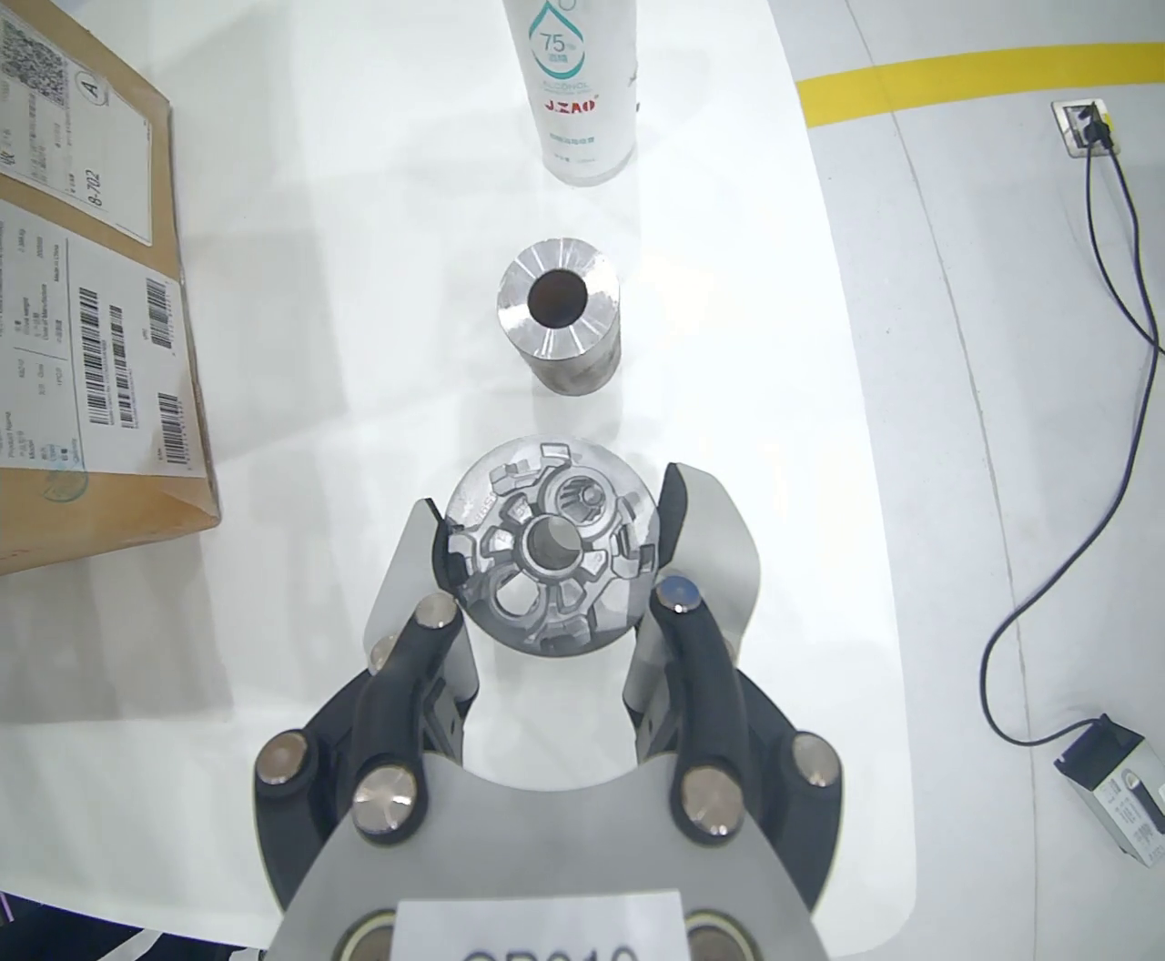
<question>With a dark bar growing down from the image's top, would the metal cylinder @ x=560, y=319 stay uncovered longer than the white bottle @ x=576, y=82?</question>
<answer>Yes.</answer>
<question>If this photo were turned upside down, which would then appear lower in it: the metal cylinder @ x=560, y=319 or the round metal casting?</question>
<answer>The metal cylinder.</answer>
